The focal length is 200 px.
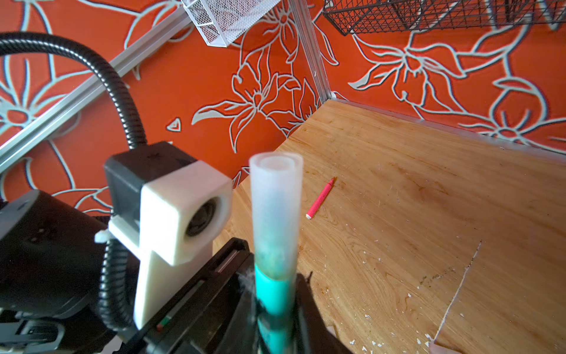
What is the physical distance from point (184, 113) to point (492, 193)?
2.288 ft

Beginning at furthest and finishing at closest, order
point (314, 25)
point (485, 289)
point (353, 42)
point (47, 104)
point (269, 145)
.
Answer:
1. point (269, 145)
2. point (314, 25)
3. point (353, 42)
4. point (47, 104)
5. point (485, 289)

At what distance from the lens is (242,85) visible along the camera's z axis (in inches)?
23.90

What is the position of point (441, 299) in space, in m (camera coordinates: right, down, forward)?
(0.253, 0.184, 0.303)

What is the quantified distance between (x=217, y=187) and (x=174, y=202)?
1.8 centimetres

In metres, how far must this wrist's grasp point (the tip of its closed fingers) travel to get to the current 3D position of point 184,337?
0.049

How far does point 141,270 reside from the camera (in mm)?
85

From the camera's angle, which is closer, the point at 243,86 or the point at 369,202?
the point at 369,202

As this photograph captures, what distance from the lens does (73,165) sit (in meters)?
0.472

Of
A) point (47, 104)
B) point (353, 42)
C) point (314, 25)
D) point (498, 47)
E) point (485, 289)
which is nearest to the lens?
point (485, 289)

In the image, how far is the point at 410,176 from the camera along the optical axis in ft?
1.427

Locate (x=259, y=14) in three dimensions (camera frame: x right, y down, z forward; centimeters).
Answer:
(-3.5, -30.6, 41.2)

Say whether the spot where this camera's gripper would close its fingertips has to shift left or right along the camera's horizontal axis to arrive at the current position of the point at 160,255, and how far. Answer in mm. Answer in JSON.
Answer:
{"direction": "left", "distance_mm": 43}

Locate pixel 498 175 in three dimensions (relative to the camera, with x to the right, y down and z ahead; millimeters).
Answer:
(409, 7, 363)

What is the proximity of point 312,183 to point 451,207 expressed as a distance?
291mm

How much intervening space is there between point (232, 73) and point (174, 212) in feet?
1.932

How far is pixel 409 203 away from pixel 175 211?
17.99 inches

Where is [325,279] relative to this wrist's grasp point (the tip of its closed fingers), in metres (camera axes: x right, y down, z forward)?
(0.098, 0.149, 0.297)

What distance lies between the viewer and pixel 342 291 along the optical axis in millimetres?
366

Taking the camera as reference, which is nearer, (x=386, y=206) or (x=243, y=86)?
(x=386, y=206)

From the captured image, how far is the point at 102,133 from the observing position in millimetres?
476

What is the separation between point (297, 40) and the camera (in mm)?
643

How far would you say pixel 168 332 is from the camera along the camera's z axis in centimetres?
9.6

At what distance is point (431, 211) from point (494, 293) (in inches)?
5.21

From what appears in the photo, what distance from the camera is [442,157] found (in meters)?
0.428

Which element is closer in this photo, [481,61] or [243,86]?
[481,61]

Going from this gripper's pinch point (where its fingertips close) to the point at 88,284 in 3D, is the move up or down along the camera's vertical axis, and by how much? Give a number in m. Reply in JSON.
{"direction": "down", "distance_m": 0.018}
